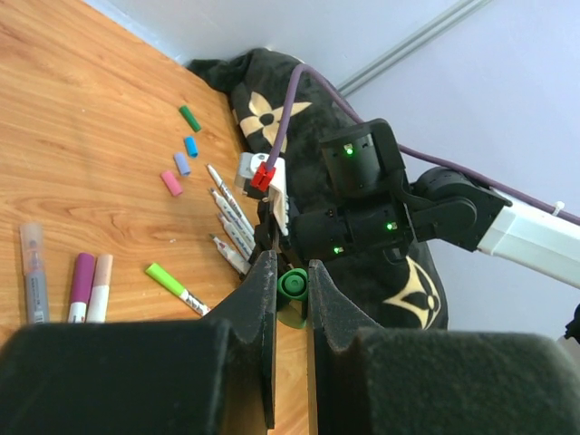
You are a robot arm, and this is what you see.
Could you estimate how far the spot at pixel x=43, y=121 is from the camera? (Unit: mm) Digits only.
Answer: 317
Please give distance of the spot at pixel x=139, y=203 from the spot at pixel x=39, y=76. (Unit: mm) Digits only.
Answer: 151
Looking at this photo, what's the depth of the spot at pixel x=366, y=197? (Unit: mm) Digits only.
Answer: 350
How far away from the viewer does the spot at pixel x=139, y=203 sit? (Unit: mm) Digits only.
Answer: 369
Work out how far the spot at pixel x=27, y=43 is from the camera's viewpoint. (Unit: mm) Digits only.
Answer: 348
What's the camera's distance to the spot at pixel x=101, y=277? (Unit: mm) Digits only.
Answer: 280
Depth of the spot at pixel x=39, y=76 from the viewer? (Unit: mm) Digits only.
Answer: 338
Compute the depth of the spot at pixel x=343, y=44 in camera coordinates. (Unit: mm) Digits only.
Answer: 796
